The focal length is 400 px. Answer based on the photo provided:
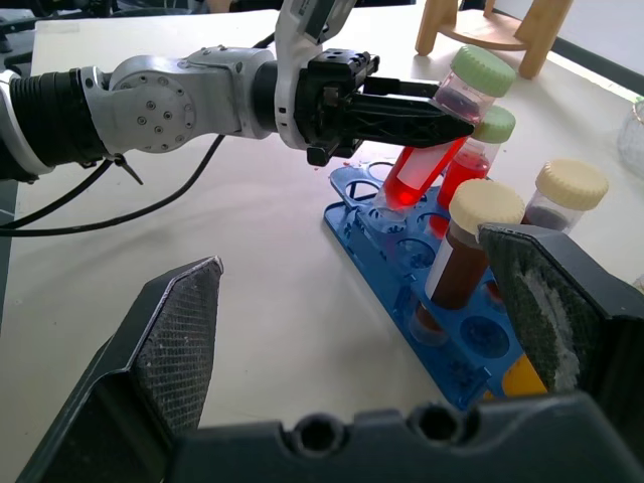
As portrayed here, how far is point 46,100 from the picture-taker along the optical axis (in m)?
0.227

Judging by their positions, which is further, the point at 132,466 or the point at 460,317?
the point at 460,317

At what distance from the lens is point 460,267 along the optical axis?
0.669 ft

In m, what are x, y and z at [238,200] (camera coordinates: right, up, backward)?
(-0.066, 0.034, -0.337)

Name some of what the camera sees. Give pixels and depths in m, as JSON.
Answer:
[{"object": "red tube", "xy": [419, 173], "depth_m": 0.250}]

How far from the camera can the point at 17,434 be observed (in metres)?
0.203

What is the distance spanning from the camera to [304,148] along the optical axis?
0.264m

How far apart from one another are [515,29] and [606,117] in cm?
20.9

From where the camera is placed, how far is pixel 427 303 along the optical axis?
22.8 centimetres

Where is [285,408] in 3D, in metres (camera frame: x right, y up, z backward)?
(-0.018, -0.094, -0.223)

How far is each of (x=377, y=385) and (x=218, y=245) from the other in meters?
0.152

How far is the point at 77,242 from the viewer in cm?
28.0

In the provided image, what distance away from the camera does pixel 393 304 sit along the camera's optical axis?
0.268m

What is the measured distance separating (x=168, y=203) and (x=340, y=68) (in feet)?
0.583

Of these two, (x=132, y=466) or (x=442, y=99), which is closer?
(x=132, y=466)

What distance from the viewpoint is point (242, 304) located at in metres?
0.267

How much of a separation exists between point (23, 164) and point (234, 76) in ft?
0.461

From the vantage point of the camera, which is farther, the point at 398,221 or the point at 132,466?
the point at 398,221
